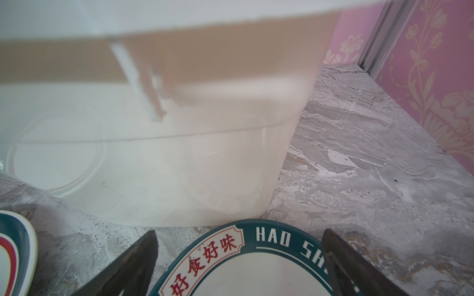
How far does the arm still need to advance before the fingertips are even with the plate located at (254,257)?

2.6 cm

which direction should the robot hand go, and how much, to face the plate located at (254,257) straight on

1.5 cm right / 6.0 cm down

